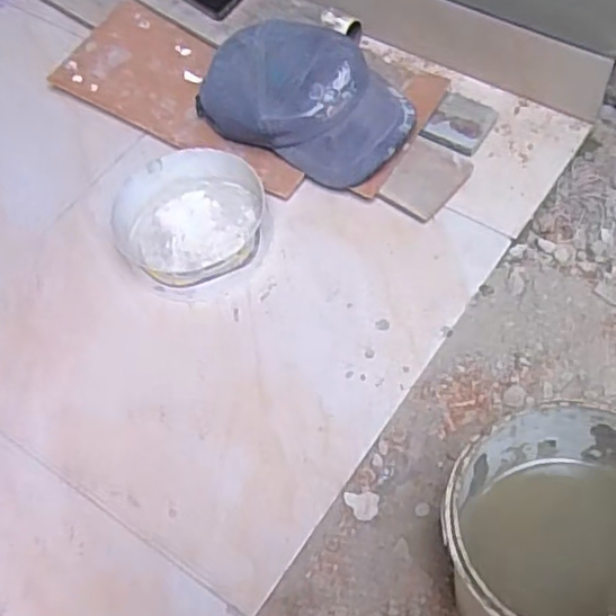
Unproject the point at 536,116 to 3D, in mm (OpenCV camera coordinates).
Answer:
(284, -237, 879)

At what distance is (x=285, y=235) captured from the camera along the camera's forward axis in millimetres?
837

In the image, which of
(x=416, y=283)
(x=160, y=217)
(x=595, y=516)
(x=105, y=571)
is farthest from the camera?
(x=160, y=217)

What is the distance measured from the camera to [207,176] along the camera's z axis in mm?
875

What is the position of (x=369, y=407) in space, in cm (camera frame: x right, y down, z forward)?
(6.4, 10.2, 72.5)

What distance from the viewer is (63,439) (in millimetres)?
744

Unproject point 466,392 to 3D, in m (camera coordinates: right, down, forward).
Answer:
(0.164, 0.087, 0.724)

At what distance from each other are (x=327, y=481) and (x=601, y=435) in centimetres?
26.8

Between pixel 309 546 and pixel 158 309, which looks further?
pixel 158 309

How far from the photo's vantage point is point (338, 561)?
0.657 m

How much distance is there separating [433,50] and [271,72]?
0.814 ft

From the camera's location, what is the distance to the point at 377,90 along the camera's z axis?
842 mm

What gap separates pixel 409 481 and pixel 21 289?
1.626ft

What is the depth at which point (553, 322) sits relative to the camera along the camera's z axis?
2.465 feet

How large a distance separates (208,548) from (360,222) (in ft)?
1.295

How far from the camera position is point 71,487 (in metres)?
0.716

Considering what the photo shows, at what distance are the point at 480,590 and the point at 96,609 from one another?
0.383 m

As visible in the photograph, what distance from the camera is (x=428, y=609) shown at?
0.627m

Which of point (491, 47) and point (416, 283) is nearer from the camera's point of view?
point (416, 283)

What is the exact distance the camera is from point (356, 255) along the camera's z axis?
81.2 cm

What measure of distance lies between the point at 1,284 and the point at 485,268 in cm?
55.6

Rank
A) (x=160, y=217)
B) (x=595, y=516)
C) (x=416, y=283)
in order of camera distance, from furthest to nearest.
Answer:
1. (x=160, y=217)
2. (x=416, y=283)
3. (x=595, y=516)

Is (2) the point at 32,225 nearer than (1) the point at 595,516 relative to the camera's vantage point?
No
